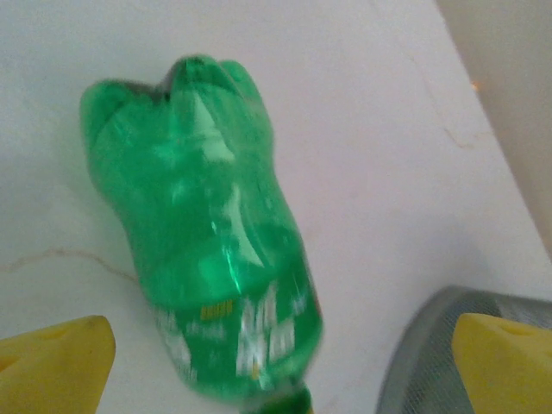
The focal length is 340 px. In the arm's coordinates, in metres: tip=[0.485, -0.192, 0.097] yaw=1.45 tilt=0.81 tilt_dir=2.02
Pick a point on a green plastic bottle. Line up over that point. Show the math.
Green plastic bottle: at (203, 233)
Spot straight below the gripper: (252, 318)
Error right in the image ≈ -0.012 m
Error up in the image ≈ 0.027 m
Image right, in the arm's axes = (cos(yaw), sin(yaw)) = (cos(1.45), sin(1.45)) = (0.121, 0.993)
Image up, in the arm's axes = (-sin(yaw), cos(yaw)) = (-0.993, 0.121)
Move = error right × image right + error up × image up = -0.012 × (0.121, 0.993) + 0.027 × (-0.993, 0.121) = (-0.028, -0.009) m
Target = tip + move = (0.485, -0.192) + (-0.028, -0.009) = (0.457, -0.201) m
Length of the move = √((-0.028)² + (-0.009)²) = 0.029 m
Lined up already (within 0.02 m)? 0.029 ≥ 0.02, so no
